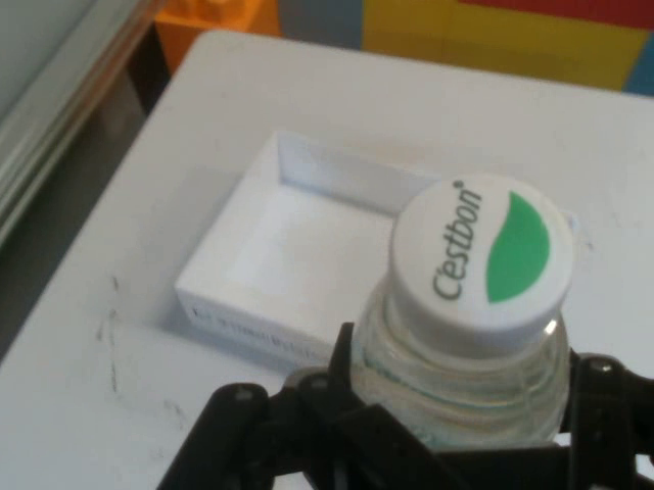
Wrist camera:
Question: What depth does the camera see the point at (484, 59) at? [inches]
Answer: 43.1

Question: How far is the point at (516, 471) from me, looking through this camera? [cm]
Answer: 10.9

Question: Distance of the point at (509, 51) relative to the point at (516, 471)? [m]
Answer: 1.063

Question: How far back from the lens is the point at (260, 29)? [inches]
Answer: 44.5

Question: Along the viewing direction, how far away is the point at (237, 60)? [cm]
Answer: 80.8

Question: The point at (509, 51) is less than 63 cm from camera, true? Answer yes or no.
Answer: No.

